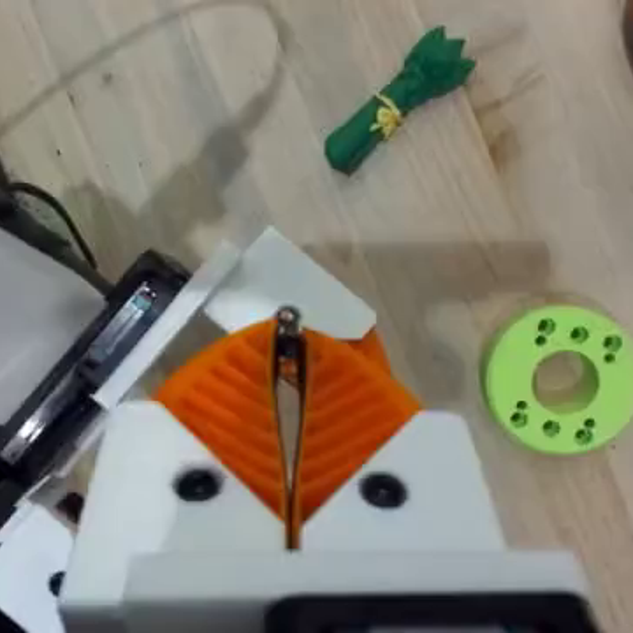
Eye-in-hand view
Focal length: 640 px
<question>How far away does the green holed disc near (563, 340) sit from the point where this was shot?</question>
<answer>approx. 0.373 meters</answer>
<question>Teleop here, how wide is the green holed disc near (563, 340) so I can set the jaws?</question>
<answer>approx. 0.090 meters</answer>
